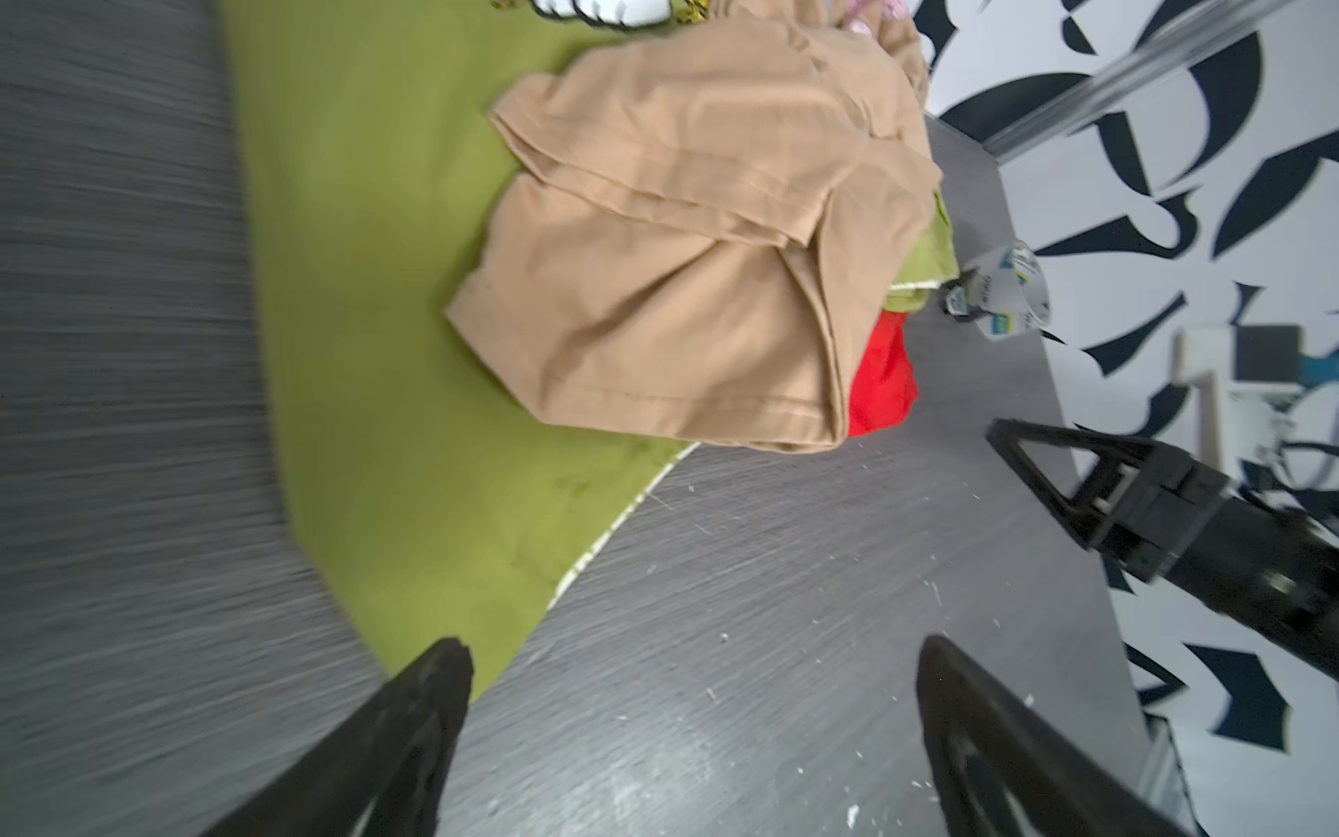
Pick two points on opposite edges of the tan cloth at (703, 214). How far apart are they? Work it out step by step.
Physical span ~ 18.7 cm
Opposite edges: (518, 176), (905, 257)
Span in the image = sqrt((905 - 518)**2 + (257 - 176)**2) = 395 px
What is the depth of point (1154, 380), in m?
0.571
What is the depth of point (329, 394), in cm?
14.2
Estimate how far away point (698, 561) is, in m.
0.238
